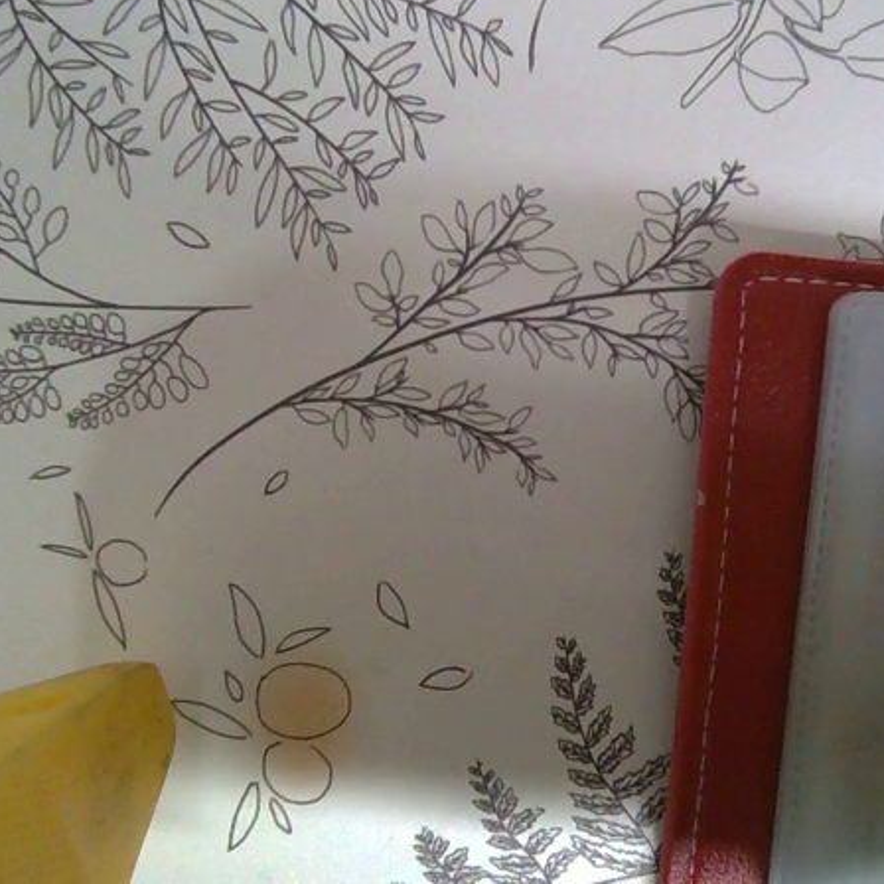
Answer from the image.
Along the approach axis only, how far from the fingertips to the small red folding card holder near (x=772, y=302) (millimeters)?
approximately 22 mm

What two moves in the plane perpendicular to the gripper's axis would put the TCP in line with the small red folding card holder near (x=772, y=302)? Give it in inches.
1.1 in to the right, then 1.7 in up

